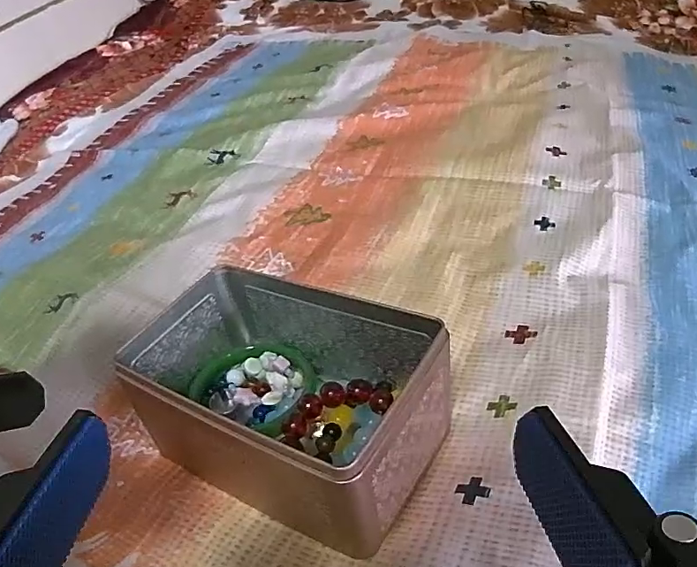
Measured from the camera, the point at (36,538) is 73 millimeters away.
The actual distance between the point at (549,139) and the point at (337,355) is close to 336 millimeters.
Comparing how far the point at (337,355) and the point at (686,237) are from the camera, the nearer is the point at (337,355).
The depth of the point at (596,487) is 86 millimeters.
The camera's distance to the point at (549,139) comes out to 494 millimeters.
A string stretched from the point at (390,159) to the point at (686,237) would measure 280 millimeters.
